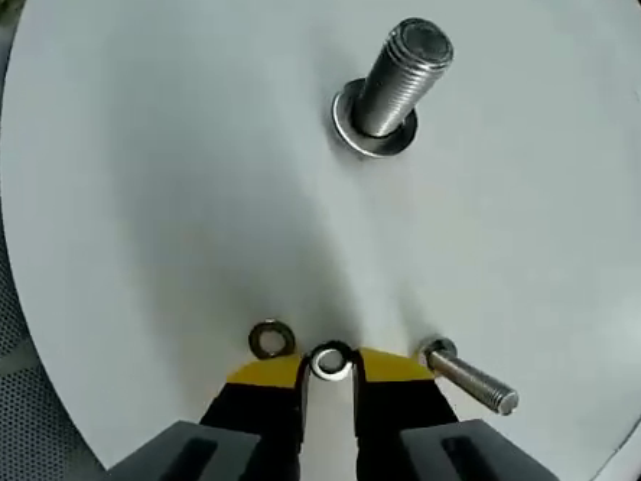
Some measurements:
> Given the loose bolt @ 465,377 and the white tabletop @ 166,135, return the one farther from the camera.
white tabletop
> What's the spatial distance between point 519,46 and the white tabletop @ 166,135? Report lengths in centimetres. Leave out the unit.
23.4
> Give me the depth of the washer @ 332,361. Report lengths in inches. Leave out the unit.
5.0
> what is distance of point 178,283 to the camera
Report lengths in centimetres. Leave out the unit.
12.3
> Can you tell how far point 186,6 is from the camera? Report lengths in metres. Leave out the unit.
0.127
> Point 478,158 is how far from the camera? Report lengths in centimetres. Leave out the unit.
14.2
